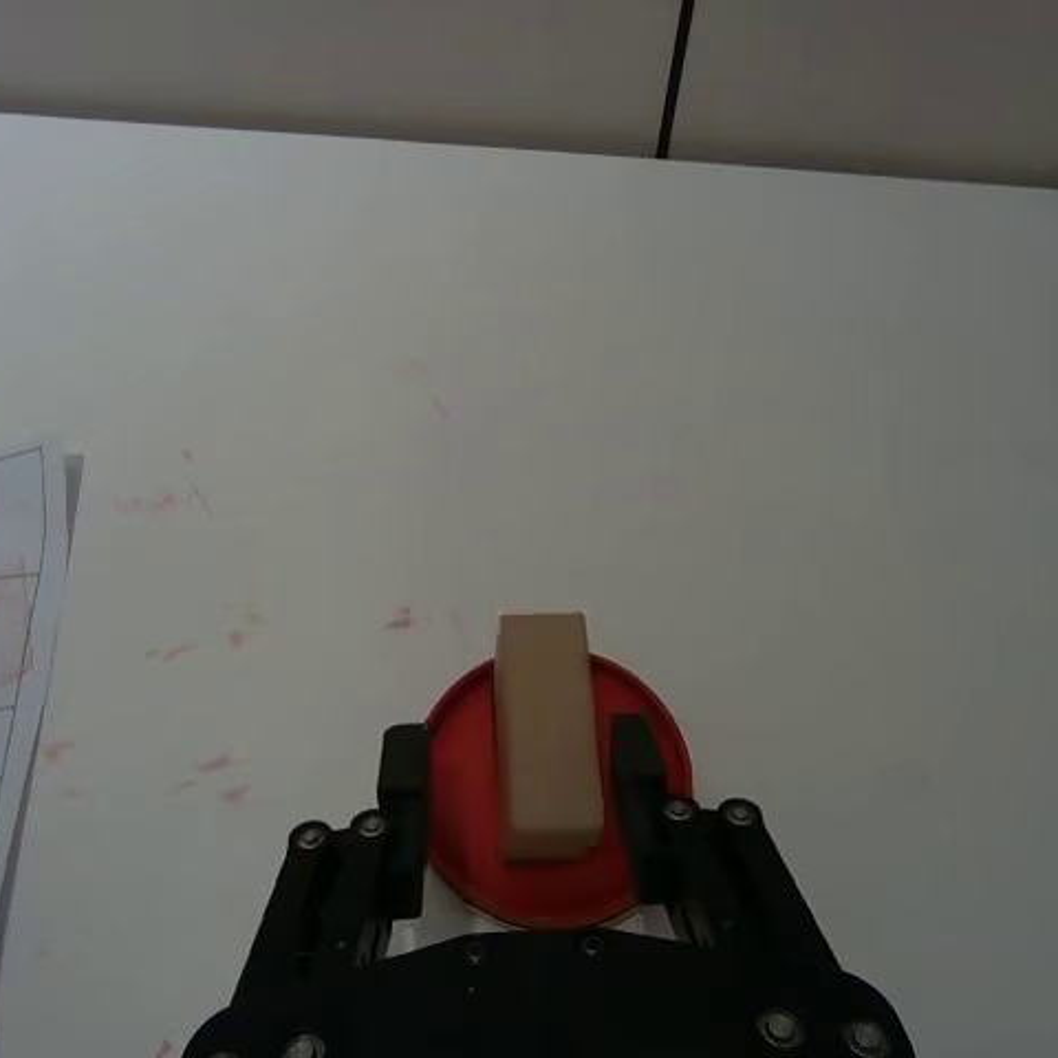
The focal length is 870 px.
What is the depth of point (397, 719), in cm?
22.5
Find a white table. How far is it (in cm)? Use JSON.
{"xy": [851, 441], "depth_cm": 26.7}
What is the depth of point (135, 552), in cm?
25.0
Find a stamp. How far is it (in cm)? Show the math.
Position in the image: (543, 735)
Opposite edges: (499, 739), (596, 732)
Size in pixels = √((596 - 499)² + (739 - 732)²) = 97 px
True size ≈ 1.9 cm
Distance = focal length · true size / size in pixels = 870 · 1.9 / 97 = 17.0 cm
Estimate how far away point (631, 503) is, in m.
0.258
